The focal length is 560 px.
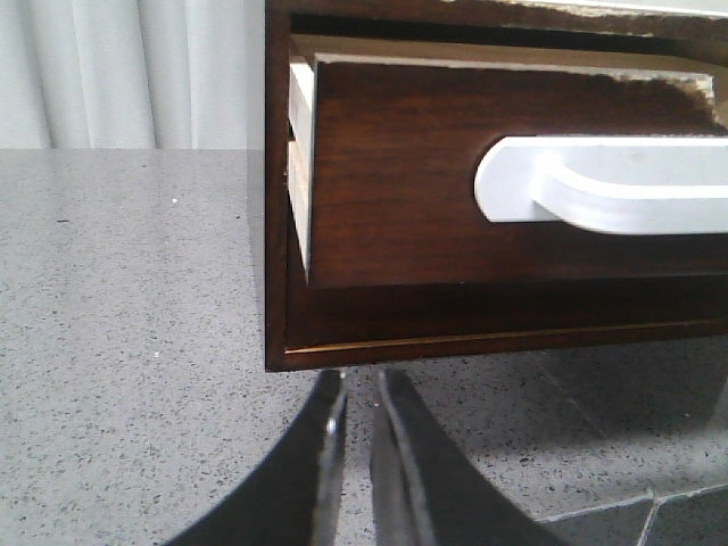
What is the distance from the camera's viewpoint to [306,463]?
7.7 centimetres

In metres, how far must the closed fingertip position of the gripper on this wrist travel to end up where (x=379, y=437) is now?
0.02

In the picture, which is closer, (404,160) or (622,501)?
(404,160)

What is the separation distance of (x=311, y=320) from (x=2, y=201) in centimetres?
41.1

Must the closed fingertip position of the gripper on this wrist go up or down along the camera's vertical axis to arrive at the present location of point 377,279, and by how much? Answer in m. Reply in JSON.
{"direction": "up", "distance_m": 0.023}

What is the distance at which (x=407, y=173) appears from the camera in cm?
18.4

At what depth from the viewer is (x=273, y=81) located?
0.849 ft

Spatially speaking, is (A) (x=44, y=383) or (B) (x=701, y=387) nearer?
(A) (x=44, y=383)

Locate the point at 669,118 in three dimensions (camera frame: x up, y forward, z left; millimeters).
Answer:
(45, 192, -104)

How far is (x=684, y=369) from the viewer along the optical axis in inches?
14.52

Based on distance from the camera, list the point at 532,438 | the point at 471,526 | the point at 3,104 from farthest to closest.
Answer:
1. the point at 3,104
2. the point at 532,438
3. the point at 471,526

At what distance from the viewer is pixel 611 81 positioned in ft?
0.60

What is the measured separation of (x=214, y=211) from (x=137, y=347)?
242mm

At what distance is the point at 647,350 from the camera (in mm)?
383

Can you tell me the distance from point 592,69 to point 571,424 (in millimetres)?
209

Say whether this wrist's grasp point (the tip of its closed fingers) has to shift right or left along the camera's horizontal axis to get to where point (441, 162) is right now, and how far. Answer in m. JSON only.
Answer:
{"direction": "right", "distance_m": 0.026}

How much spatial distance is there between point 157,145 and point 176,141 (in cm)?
2.6

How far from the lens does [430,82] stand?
17.2 centimetres

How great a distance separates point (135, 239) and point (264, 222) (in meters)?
0.26

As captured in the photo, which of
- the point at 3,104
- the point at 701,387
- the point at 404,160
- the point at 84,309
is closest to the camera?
the point at 404,160

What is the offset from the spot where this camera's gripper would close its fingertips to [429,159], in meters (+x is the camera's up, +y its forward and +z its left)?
(0.063, 0.066, -0.022)

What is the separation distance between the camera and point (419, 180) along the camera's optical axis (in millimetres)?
185

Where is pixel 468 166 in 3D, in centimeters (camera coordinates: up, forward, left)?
(2.8, 18.6, -3.4)

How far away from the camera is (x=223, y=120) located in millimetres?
770

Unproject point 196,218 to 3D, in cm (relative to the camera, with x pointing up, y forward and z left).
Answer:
(3.1, 55.4, 16.6)

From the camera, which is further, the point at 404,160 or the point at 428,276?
the point at 428,276

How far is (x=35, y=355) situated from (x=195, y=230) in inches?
8.11
